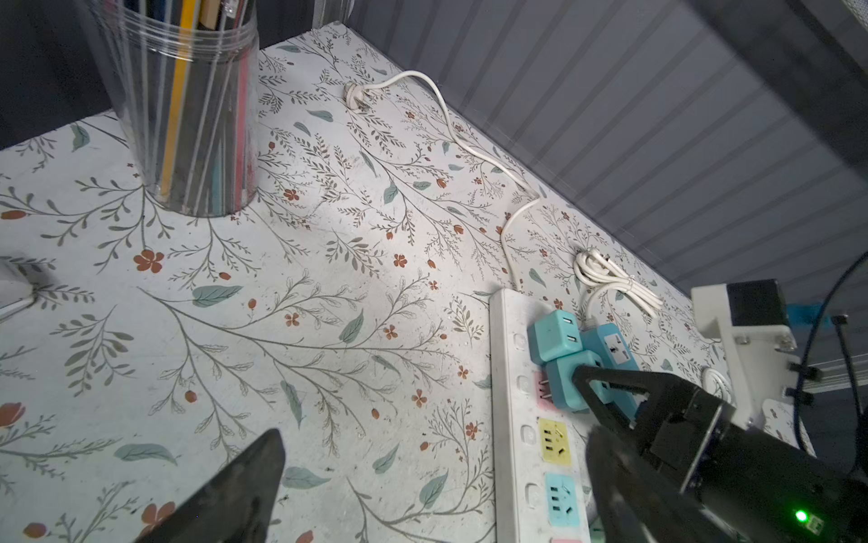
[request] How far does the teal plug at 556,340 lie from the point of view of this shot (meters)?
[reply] Maybe 0.289 m.
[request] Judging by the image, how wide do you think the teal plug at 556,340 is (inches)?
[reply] Roughly 1.9 in.
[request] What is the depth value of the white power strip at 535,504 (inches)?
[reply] Close to 9.7 in.
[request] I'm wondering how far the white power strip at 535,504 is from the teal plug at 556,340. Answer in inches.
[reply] Somewhere around 5.0 in.
